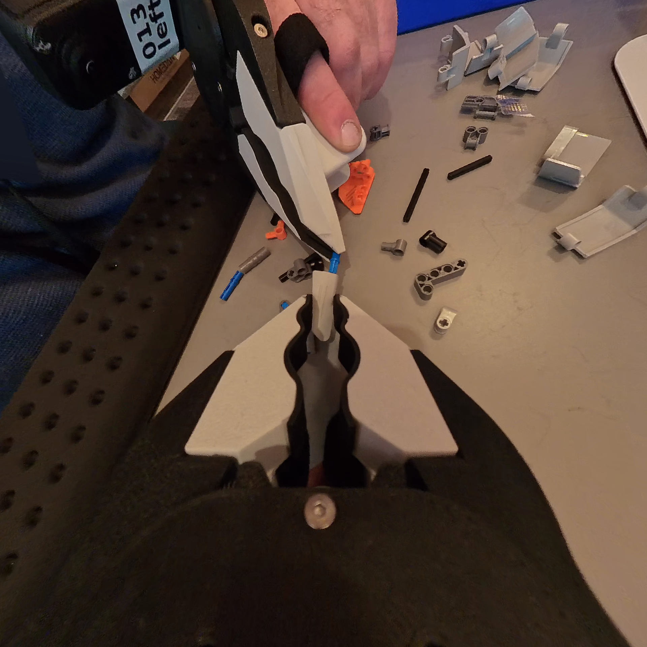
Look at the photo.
What is the distance between the camera and the spot at (341, 176)?
Answer: 18.0cm
Can you see whether the spot at (198, 293) or the spot at (543, 276) is farther from the camera?
Answer: the spot at (198, 293)
Given the spot at (84, 118) and the spot at (399, 343), return the one closer to the camera.
Answer: the spot at (399, 343)
Please tell me the depth of the spot at (365, 546) as seen from the camera.
Answer: 4.5cm
Is the gap between the camera and the spot at (284, 151) smaller than 8cm?
Answer: no
